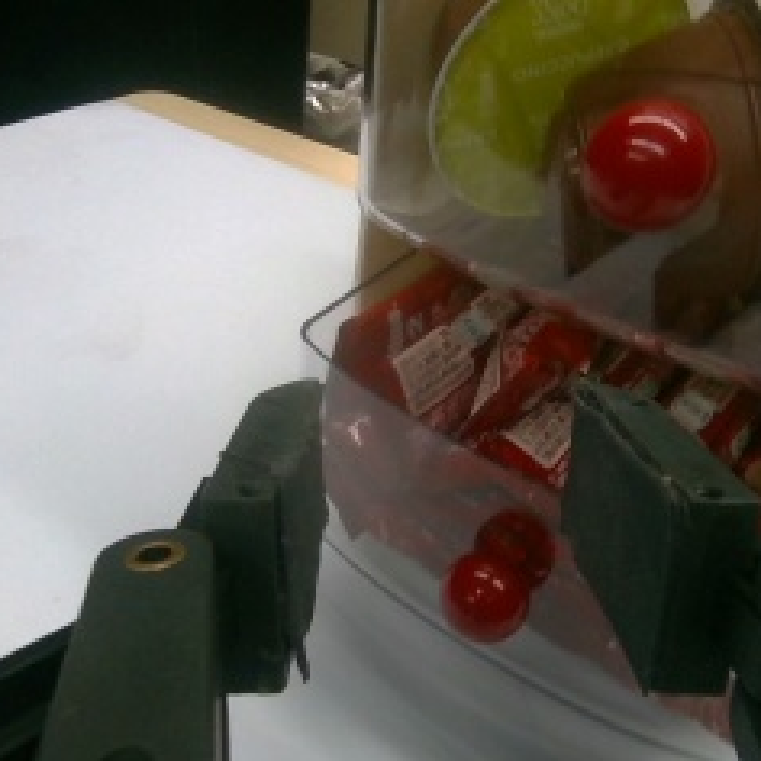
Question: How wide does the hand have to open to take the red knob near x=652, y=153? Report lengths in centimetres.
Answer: 1.6

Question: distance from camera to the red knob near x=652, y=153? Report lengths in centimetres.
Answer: 9.1

